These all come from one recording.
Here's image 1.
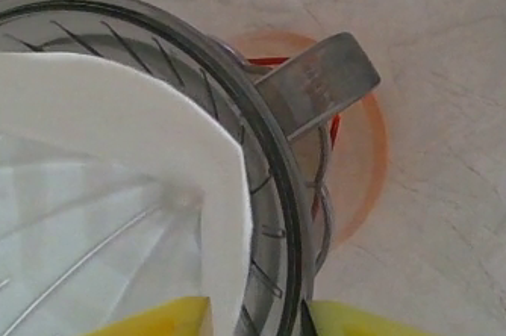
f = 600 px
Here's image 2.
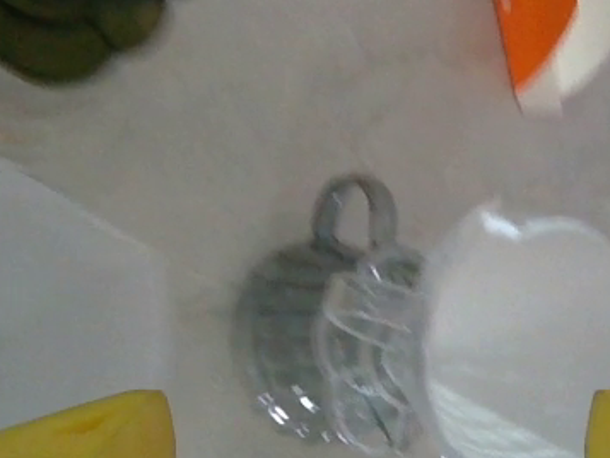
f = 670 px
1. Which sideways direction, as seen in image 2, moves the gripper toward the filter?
right
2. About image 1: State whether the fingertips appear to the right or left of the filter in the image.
right
